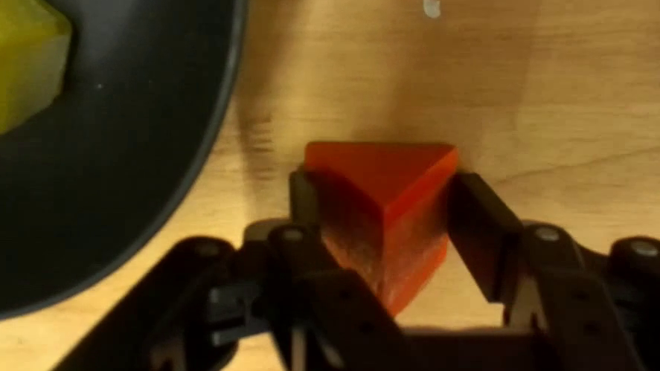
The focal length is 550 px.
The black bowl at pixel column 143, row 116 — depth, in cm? 14 cm.
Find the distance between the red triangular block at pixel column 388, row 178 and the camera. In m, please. 0.15 m.
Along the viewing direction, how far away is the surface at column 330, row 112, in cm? 16 cm.
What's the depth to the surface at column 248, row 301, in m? 0.12 m.
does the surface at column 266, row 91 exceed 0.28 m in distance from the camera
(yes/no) No.
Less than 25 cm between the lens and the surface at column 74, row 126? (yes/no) Yes.
